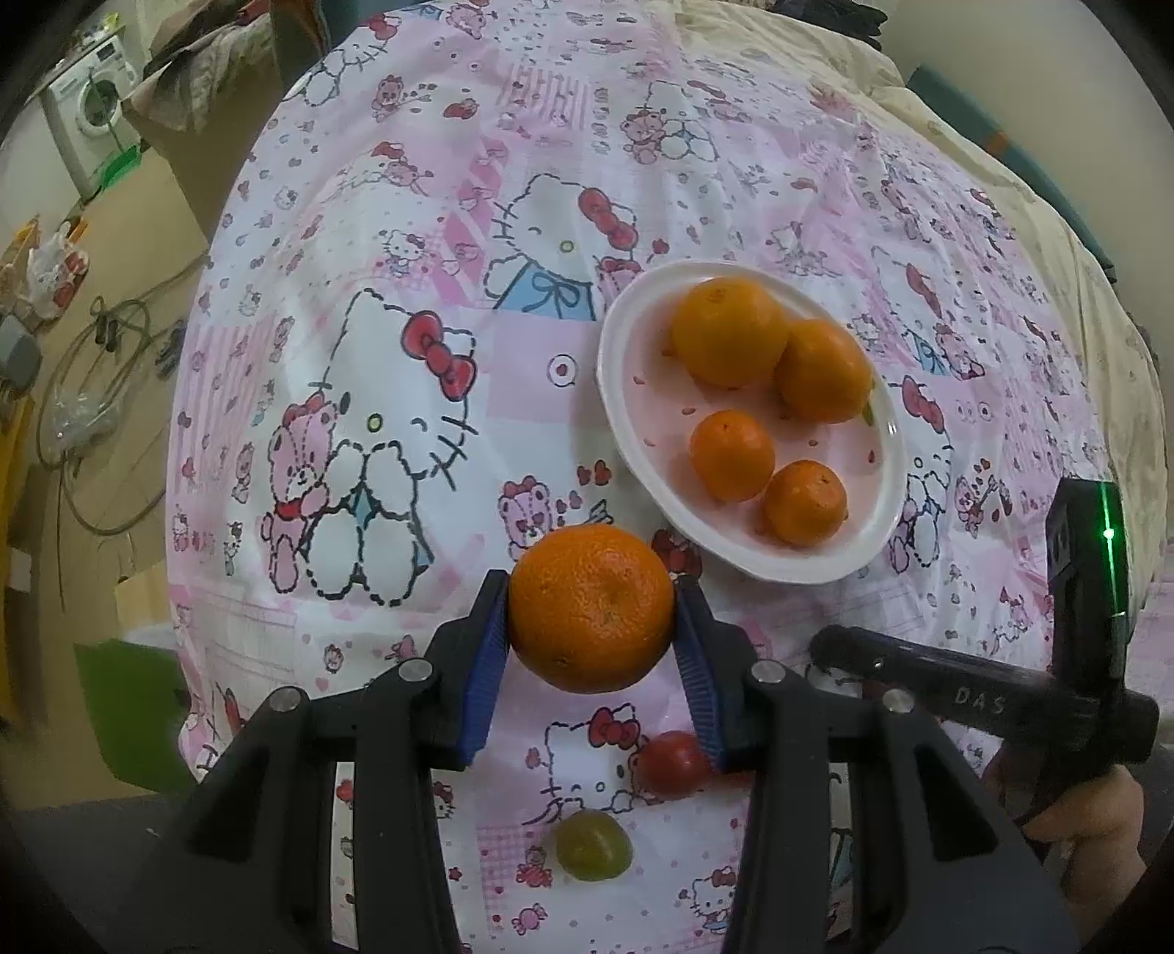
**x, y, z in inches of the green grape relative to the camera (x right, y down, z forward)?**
(0.1, 5.5, 5.0)

